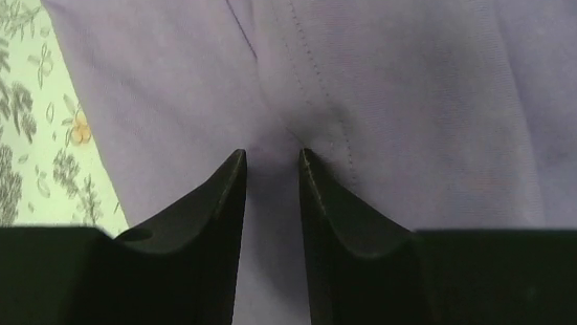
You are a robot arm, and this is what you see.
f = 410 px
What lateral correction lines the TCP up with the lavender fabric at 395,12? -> 4.0 centimeters to the right, roughly.
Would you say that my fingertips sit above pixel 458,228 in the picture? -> Yes.
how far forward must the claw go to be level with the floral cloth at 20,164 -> The floral cloth at 20,164 is 3.4 centimeters ahead.
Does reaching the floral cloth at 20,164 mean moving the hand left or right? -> Left, I think.
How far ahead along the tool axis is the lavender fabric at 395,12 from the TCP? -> About 2.8 centimeters.
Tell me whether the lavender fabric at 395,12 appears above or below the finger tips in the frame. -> The lavender fabric at 395,12 appears above the finger tips in the frame.
